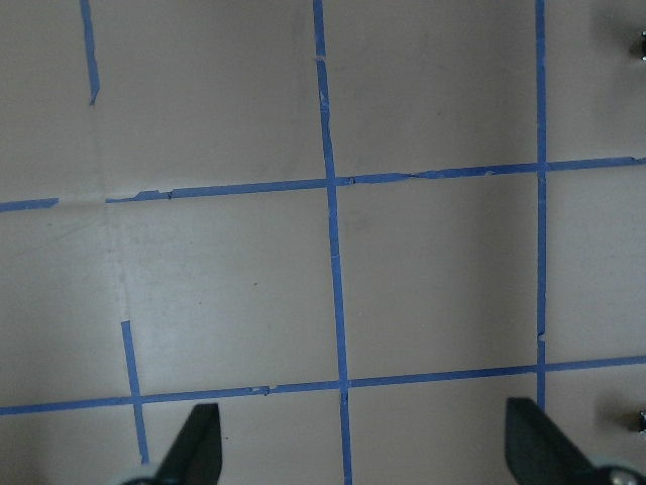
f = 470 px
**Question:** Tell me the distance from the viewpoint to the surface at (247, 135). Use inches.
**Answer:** 20.1

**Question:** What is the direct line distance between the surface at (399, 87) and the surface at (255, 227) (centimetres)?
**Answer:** 22.1

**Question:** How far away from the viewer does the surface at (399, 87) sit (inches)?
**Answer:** 20.0

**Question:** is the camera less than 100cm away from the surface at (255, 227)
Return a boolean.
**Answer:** true

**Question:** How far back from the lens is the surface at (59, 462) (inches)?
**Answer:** 22.0

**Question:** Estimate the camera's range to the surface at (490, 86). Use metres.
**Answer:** 0.510

